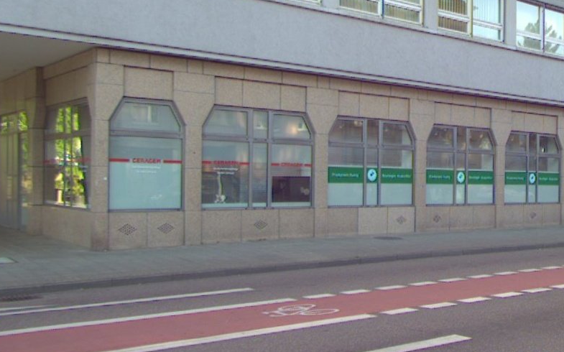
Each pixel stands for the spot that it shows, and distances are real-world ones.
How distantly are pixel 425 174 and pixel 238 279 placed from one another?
30.0ft

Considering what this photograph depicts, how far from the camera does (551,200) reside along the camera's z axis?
75.3ft

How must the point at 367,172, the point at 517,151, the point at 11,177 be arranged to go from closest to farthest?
the point at 367,172 < the point at 11,177 < the point at 517,151

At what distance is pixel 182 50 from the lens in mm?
15717

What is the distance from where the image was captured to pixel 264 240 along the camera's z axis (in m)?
16.7

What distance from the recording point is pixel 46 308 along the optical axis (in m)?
9.68

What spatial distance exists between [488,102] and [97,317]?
15324 mm

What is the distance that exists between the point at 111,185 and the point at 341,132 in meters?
6.29

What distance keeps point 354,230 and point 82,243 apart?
6.54m

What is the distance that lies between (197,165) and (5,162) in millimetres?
7316

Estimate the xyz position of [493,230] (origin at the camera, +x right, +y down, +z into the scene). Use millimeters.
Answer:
(6029, 1513, 19702)

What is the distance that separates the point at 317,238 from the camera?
56.4 feet

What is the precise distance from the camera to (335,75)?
18149 millimetres

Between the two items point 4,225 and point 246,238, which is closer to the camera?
point 246,238

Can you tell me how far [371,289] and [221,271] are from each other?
337 cm

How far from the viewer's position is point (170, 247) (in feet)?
50.6

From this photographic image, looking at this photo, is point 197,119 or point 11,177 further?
point 11,177

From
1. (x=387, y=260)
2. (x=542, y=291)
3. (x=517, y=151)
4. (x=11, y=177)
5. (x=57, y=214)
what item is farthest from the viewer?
(x=517, y=151)

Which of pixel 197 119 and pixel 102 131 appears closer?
pixel 102 131

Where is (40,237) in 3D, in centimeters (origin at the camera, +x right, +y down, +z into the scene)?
(-537, 135, 1741)

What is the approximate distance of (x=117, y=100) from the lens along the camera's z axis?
606 inches

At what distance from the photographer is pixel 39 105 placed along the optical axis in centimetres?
1839

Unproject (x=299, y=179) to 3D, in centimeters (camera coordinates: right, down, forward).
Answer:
(47, 10, 1779)
